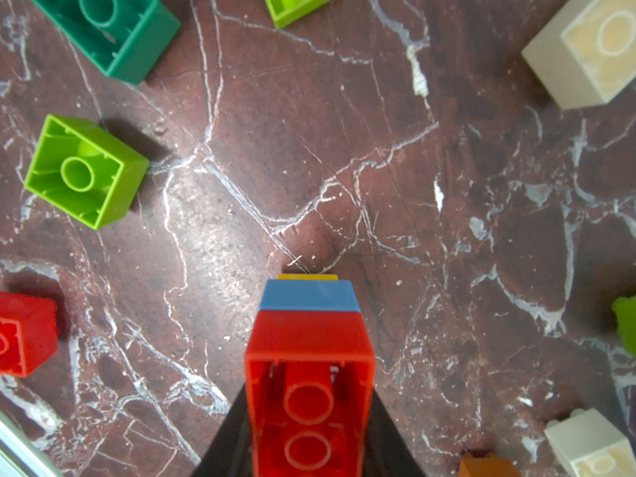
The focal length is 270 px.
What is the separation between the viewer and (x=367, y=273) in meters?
0.148

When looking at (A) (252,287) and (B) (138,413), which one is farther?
(B) (138,413)

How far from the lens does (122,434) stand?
174 mm

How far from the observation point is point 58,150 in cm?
10.7

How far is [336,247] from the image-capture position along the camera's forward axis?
143 millimetres

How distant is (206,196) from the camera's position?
5.20 inches

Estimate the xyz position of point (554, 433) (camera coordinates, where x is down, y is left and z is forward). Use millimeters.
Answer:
(114, -148, 177)

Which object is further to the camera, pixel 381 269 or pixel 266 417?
pixel 381 269

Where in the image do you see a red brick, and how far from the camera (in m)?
[307, 330], 0.073 m

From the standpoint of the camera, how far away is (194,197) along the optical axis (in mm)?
132

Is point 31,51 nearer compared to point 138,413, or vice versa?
point 31,51

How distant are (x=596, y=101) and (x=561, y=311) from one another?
0.349 feet

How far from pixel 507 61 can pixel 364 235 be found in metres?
0.096

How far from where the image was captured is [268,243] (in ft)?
0.461

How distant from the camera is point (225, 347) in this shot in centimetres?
15.8

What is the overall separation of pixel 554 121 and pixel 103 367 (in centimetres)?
27.3

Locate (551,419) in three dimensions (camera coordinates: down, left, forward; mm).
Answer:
(110, -151, 184)

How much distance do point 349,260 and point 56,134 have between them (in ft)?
0.456
